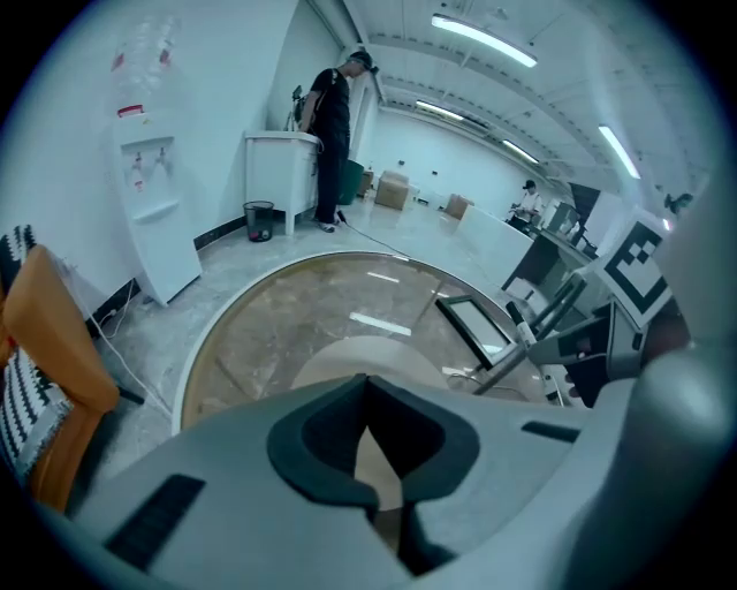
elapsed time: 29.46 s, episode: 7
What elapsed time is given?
29.46 s

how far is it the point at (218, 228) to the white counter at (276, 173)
62 cm

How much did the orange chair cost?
The photo can't tell us its price.

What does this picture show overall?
A fisheye view of a bright white room with a round glass table in front, a water dispenser and an orange chair on the left, and two people in the background.

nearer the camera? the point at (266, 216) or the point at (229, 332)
the point at (229, 332)

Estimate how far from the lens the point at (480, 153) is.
376 cm

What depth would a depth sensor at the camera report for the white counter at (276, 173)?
106 cm

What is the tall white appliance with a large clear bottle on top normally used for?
It is used for dispensing drinking water.

